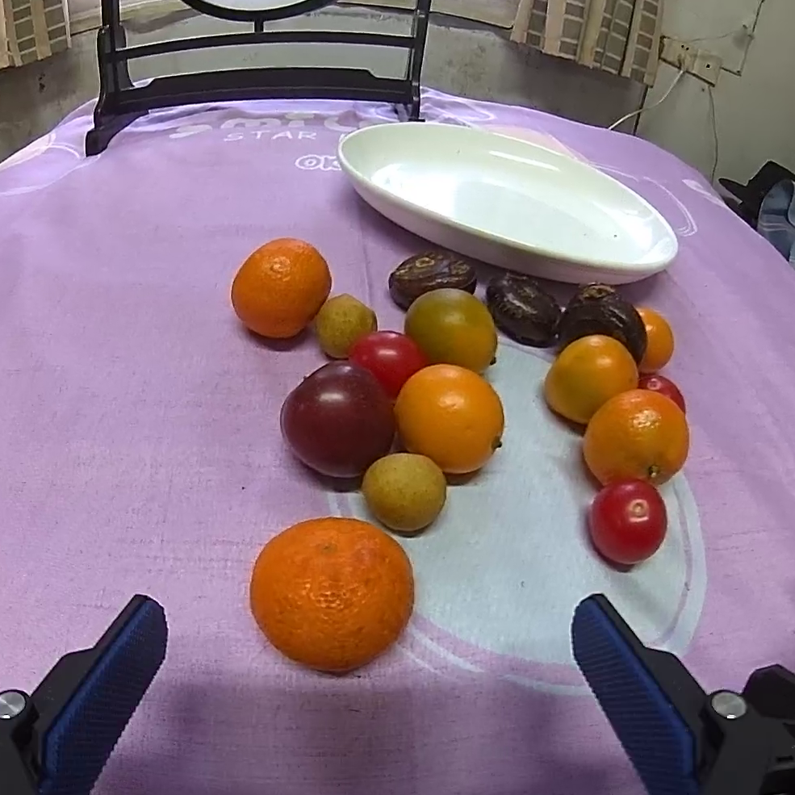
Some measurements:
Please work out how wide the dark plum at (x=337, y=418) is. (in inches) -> 1.5 in
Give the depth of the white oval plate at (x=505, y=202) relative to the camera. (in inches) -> 13.1 in
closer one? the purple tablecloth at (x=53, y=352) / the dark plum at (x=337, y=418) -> the dark plum
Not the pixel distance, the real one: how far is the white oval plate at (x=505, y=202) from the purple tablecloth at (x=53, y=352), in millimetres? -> 324 mm
